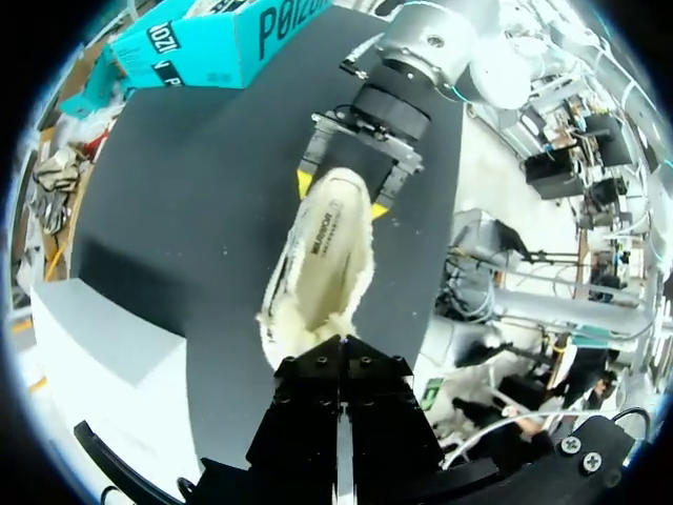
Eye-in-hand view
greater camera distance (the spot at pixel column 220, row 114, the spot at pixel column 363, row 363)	the spot at pixel column 220, row 114
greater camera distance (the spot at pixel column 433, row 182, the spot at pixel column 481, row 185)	the spot at pixel column 481, row 185
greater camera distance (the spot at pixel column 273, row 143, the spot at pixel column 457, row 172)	the spot at pixel column 457, row 172
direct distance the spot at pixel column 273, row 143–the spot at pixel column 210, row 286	21.0 centimetres
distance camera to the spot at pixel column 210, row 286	25.0 centimetres
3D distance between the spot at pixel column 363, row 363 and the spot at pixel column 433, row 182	34.3 centimetres
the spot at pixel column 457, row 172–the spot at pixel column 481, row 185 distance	129.9 centimetres
